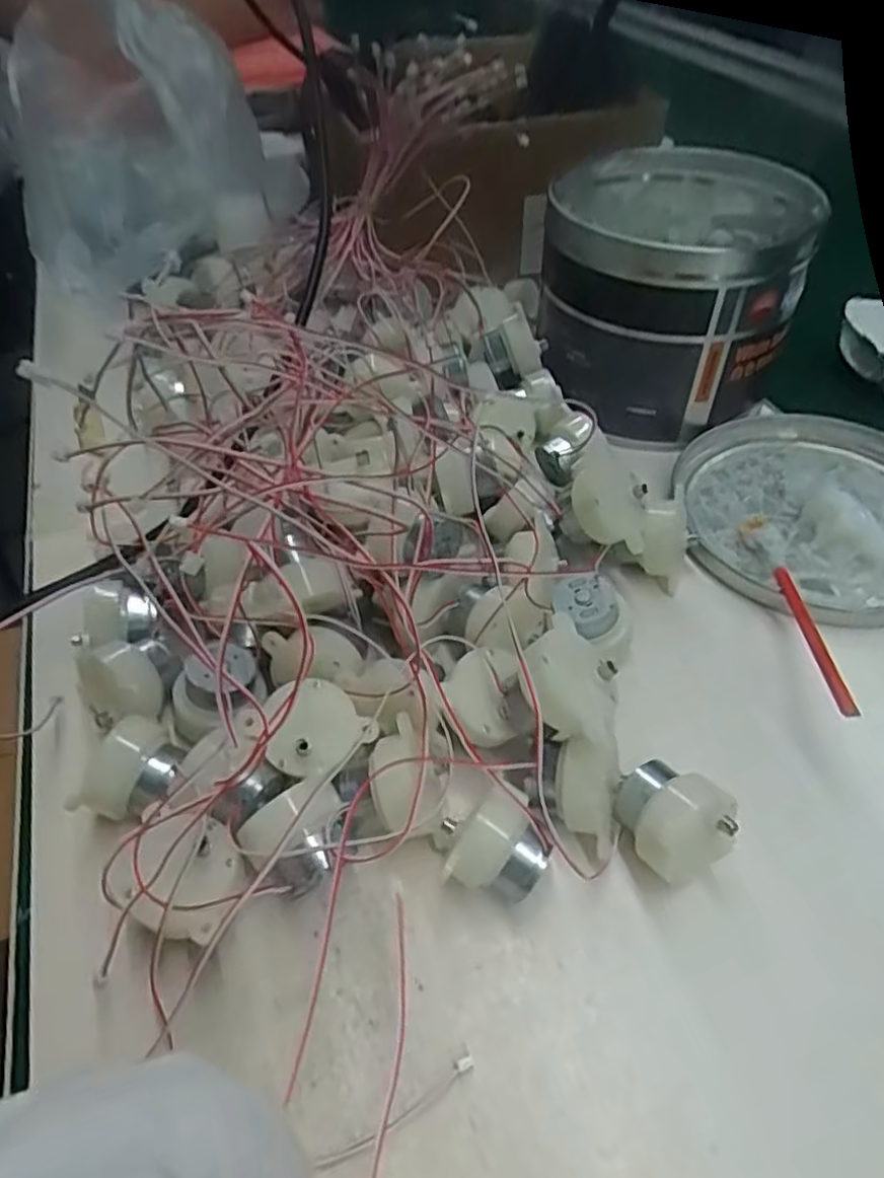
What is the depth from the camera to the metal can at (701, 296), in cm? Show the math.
Edge pixels: (675, 145), (675, 447)
Actual size across the view ≈ 16.2 cm
Size in pixels = 447 - 145 = 302 px
Focal length ≈ 720 px
Distance = focal length × actual size / size in pixels = 720 × 16.2 / 302 = 38.6 cm
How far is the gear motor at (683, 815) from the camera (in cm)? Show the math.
Edge pixels: (637, 767), (712, 865)
Actual size across the view ≈ 3.8 cm
Size in pixels = √((712 - 637)² + (865 - 767)²) = 123 px
Distance = focal length × actual size / size in pixels = 720 × 3.8 / 123 = 22.2 cm
